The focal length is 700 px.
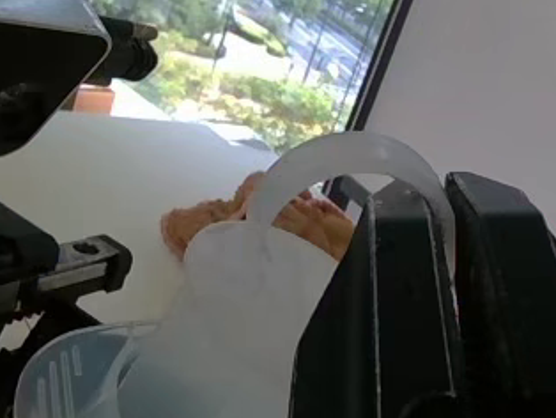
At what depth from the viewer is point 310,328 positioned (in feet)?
0.235

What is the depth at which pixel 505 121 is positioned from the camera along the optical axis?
69.9cm

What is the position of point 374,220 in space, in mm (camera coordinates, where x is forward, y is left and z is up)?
(80, -11, -1)

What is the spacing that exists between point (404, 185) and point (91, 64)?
0.270 feet

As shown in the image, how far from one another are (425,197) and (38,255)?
10.4 cm

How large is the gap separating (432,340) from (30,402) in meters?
0.088

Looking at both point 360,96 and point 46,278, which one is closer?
point 46,278

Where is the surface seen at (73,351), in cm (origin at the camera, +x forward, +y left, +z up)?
(13.6, 3.7, -2.6)

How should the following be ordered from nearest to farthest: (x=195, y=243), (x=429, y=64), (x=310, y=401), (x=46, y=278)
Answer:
1. (x=310, y=401)
2. (x=195, y=243)
3. (x=46, y=278)
4. (x=429, y=64)

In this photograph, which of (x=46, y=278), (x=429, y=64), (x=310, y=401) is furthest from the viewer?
(x=429, y=64)

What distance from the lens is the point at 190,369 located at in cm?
11.7

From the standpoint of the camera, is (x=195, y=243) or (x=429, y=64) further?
(x=429, y=64)

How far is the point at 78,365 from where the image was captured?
13.4cm

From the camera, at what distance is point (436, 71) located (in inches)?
30.46

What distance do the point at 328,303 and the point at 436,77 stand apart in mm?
740

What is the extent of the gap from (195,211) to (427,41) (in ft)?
1.238

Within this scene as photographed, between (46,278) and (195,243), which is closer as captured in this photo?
(195,243)

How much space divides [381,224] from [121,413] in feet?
0.200

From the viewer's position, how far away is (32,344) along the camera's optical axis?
0.161 m

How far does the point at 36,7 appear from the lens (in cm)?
12.9

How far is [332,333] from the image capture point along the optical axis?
68 mm

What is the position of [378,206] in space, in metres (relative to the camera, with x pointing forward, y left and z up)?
(0.084, -0.012, 0.000)

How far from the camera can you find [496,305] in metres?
0.065
